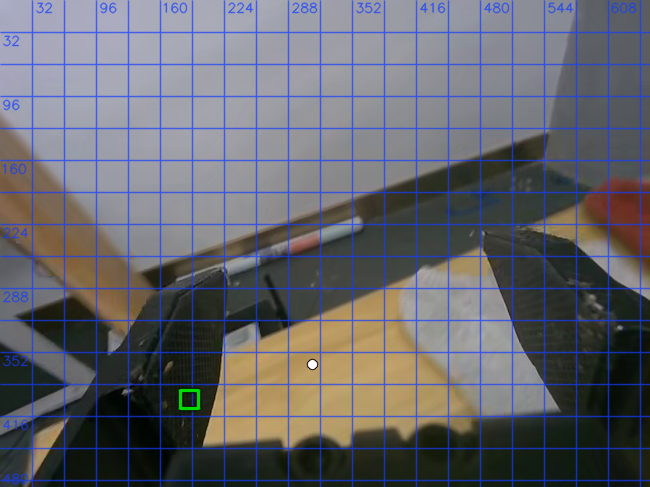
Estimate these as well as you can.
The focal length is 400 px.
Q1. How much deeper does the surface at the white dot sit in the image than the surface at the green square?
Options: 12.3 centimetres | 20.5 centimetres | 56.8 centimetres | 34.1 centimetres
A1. 20.5 centimetres

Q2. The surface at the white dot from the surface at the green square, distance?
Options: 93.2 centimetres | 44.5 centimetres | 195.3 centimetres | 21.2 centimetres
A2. 21.2 centimetres

